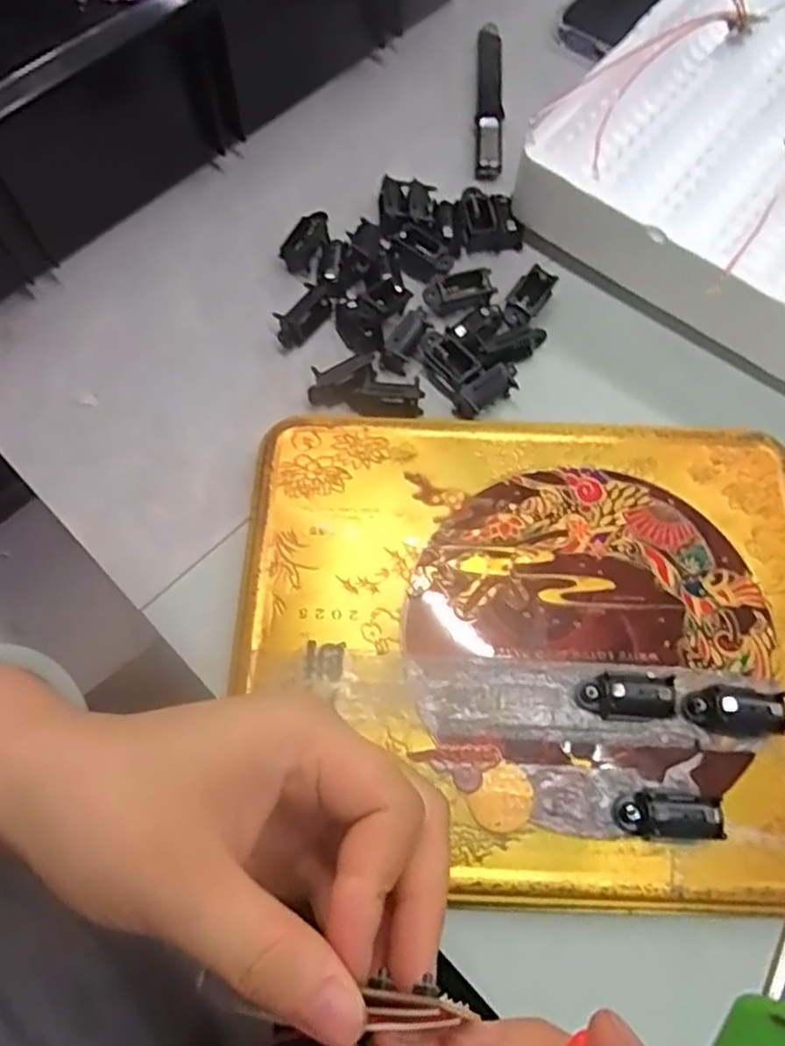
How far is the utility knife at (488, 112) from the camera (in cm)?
40.4
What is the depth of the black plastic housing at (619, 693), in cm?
25.9
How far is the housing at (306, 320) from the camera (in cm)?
34.5
